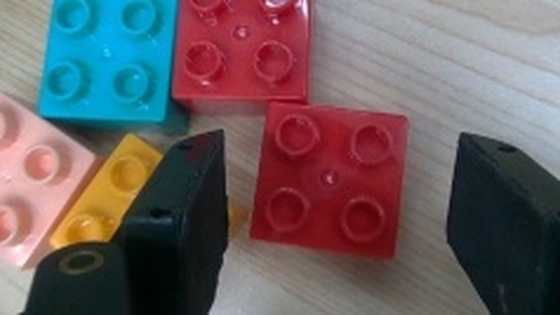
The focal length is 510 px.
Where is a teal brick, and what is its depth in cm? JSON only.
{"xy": [107, 55], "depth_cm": 12.1}
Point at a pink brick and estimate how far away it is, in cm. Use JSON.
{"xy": [3, 177], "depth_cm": 11.8}
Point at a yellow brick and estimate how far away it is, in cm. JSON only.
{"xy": [102, 205], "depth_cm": 11.5}
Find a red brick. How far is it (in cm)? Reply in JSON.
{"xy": [325, 161], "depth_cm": 10.9}
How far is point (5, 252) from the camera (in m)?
0.12
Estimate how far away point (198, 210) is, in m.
0.08
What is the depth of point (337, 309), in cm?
12.6
